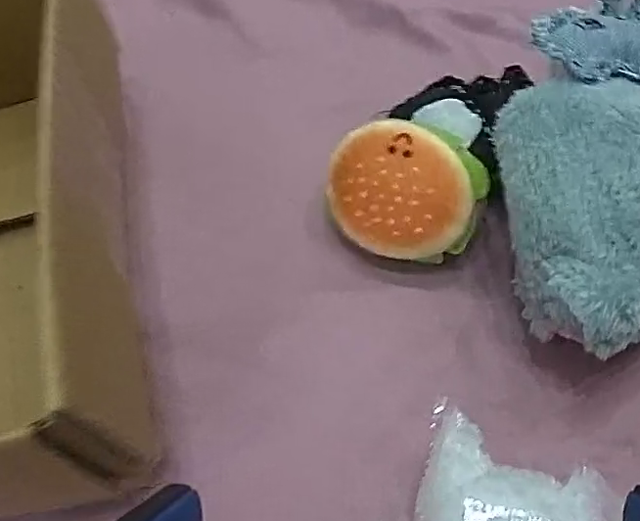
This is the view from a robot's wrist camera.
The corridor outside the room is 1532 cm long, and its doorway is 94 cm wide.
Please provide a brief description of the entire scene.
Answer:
Several items rest on a pinkish-purple cloth, including a burger-shaped toy with a small face, a fluffy blue-grey item and a shiny, translucent plastic bag. Part of an open brown cardboard box is visible on the left, and dark blue gripper tips appear at the lower edge.
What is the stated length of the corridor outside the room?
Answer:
The corridor is stated to be 1532 cm long.
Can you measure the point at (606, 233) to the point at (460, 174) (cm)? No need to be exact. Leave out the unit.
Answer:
6
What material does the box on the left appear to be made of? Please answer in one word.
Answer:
Cardboard
